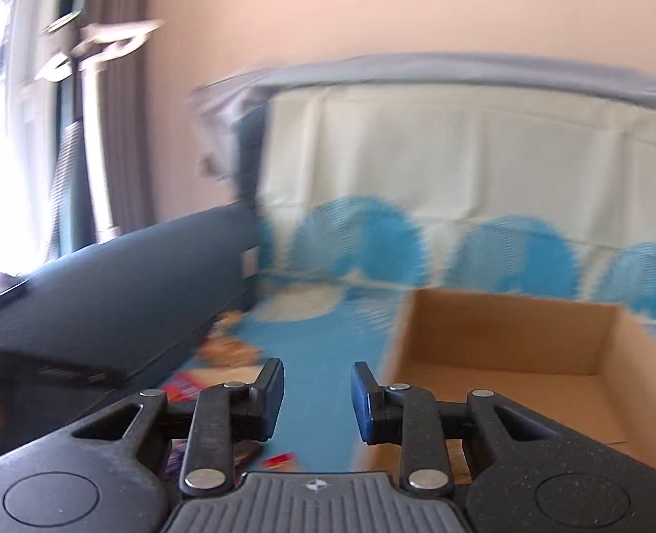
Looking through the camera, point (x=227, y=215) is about 707 mm away.
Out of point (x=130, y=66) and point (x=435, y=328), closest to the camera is point (x=435, y=328).
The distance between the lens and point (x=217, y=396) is 88 mm.
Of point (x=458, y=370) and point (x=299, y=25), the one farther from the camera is point (x=299, y=25).
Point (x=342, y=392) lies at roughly 443 mm from the camera.
